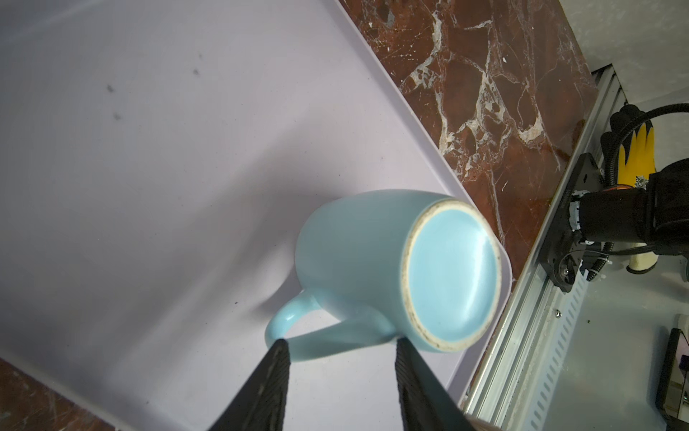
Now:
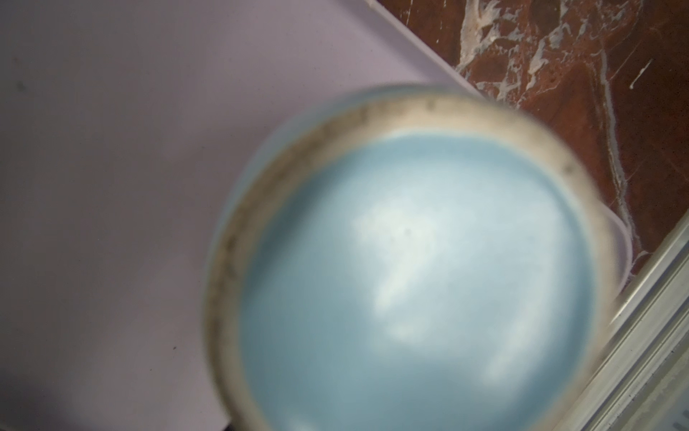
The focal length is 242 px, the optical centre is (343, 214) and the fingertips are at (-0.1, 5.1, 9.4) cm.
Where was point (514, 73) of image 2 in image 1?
[460, 167]
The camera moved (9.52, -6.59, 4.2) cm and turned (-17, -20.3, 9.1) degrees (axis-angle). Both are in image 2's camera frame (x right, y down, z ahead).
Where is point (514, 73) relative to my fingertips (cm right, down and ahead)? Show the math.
Match in image 1: (460, 167)
Lens distortion: small
Corrected for the turn = (460, 167) rotated by (17, 20.3, -9.1) degrees = (605, 17)
Shift in x = 605 − 514 = 91 px
Pixels from centre = 605 − 343 = 262 px
Depth = (focal length × move right − pixels from centre × move ahead) ÷ shift = (242 × 9.52 − 262 × 4.2) ÷ 91 = (2303.84 − 1100.4) ÷ 91 = 1203.44 ÷ 91 = 13.2 cm
Right of the camera ≈ 9.4 cm
Down from the camera ≈ -7.2 cm
Offset = (right, down, depth) − fingertips = (9.4, -7.2, 13.2) − (-0.1, 5.1, 9.4) = (9.5, -12.3, 3.8) cm
If I closed now, would that point be between the fingertips? no
